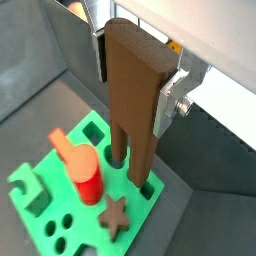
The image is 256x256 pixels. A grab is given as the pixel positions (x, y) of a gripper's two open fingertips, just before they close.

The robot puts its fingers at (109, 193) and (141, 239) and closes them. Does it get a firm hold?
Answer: No

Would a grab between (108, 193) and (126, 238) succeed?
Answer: No

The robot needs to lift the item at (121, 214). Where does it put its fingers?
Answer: [[107, 246], [126, 197]]

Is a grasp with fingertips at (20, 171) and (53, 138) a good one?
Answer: No

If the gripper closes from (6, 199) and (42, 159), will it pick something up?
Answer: Yes

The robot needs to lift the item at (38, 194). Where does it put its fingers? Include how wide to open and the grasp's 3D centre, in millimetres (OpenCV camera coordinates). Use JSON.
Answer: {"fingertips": [[20, 198], [42, 172]], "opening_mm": 50, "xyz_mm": [-184, 84, 306]}

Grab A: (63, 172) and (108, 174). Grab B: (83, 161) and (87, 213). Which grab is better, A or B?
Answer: A

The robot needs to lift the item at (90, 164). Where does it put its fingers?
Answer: [[66, 185], [104, 160]]

